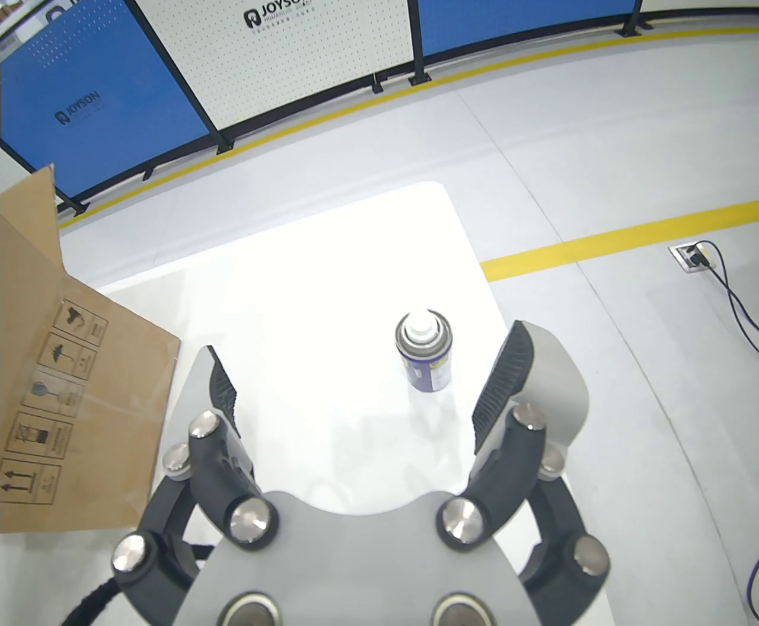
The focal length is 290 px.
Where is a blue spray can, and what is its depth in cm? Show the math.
Position in the image: (424, 356)
Endpoints: (398, 350), (450, 350)
Size in pixels = 450 - 398 = 52 px
Actual size ~ 4.1 cm
Distance from the camera = focal length * actual size / size in pixels = 290 * 4.1 / 52 = 22.9 cm
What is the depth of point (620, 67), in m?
1.436
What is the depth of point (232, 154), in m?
1.969
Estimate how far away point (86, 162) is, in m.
2.006
